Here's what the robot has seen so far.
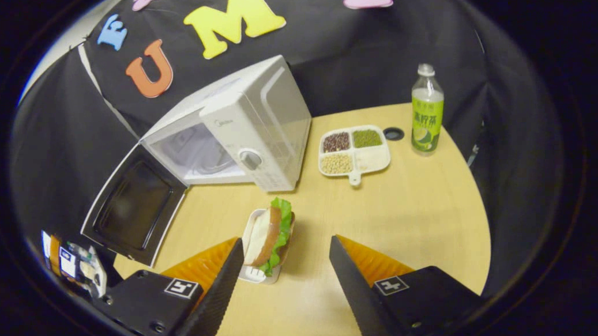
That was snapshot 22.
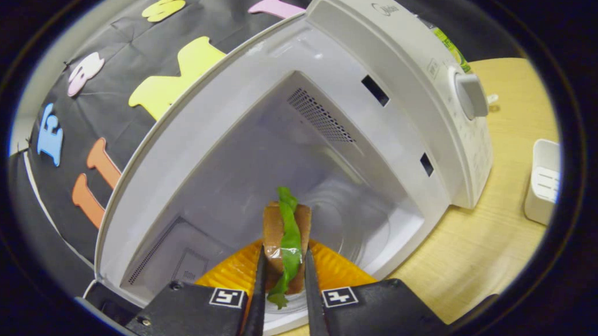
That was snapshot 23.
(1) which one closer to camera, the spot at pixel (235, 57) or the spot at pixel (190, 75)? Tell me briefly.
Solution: The spot at pixel (235, 57) is closer to the camera.
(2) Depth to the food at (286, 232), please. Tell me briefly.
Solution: 11.6 cm.
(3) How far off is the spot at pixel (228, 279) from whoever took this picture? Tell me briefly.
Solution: About 7.5 cm.
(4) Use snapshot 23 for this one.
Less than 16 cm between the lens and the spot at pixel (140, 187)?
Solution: yes
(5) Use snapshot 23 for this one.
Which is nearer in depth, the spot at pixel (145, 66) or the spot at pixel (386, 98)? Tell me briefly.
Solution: The spot at pixel (386, 98) is nearer.
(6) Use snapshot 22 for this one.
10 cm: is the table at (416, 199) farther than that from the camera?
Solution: yes
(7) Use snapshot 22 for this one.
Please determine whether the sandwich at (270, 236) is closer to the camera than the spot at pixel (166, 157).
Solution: yes
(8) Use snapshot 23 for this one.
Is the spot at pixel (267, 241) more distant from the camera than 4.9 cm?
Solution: yes
